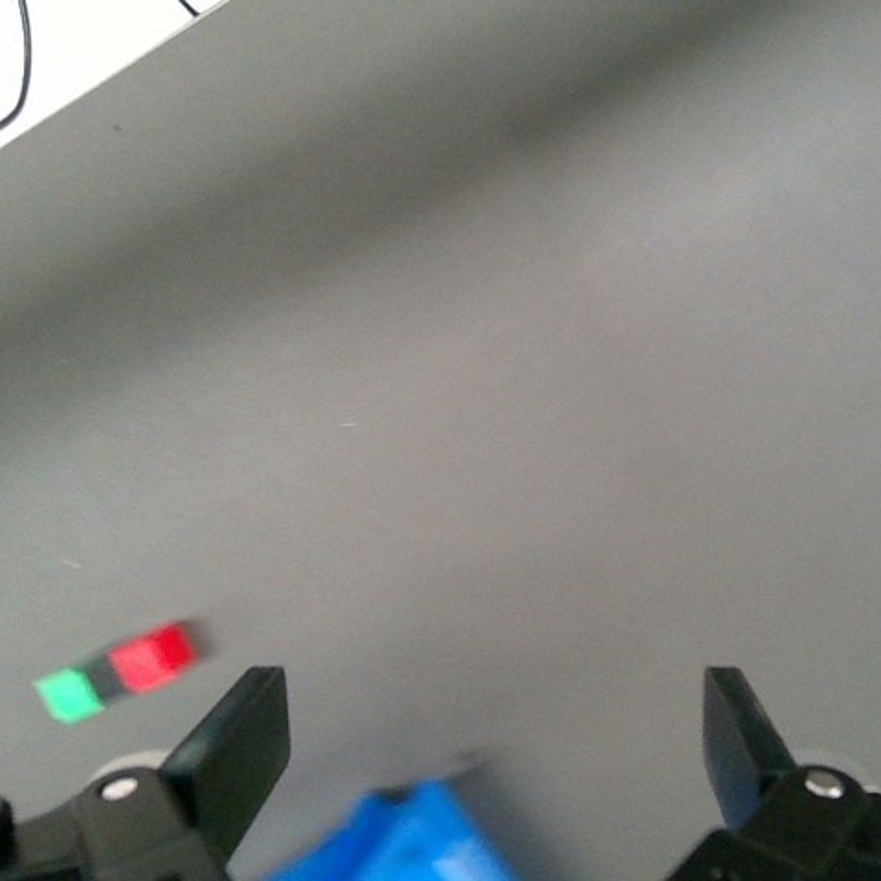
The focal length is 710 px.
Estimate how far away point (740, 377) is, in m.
0.54
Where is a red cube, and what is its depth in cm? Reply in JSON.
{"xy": [153, 659], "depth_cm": 55.3}
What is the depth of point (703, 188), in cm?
51.4
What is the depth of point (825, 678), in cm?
56.6
